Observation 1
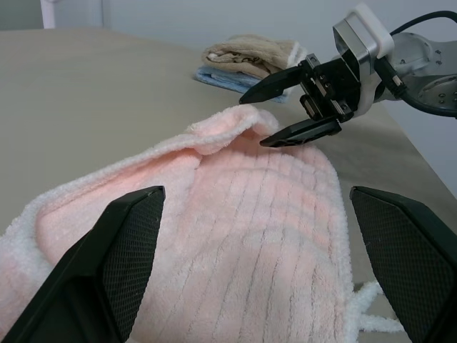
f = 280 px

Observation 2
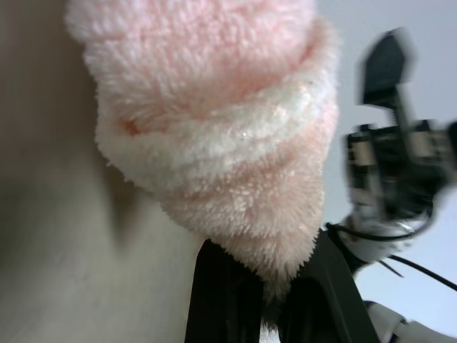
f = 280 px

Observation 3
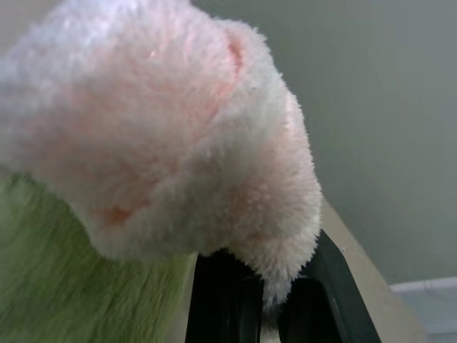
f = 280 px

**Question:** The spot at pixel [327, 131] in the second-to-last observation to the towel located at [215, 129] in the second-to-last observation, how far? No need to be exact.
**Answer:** roughly 3 centimetres

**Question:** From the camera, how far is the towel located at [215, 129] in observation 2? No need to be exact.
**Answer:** roughly 5 centimetres

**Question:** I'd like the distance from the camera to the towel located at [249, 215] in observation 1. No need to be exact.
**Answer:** roughly 19 centimetres

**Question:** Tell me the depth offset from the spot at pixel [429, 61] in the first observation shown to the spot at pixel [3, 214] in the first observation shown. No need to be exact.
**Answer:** roughly -10 centimetres

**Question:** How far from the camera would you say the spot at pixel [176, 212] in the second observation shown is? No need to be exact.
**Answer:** roughly 6 centimetres

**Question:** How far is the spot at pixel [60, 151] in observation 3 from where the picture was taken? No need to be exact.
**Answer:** roughly 7 centimetres

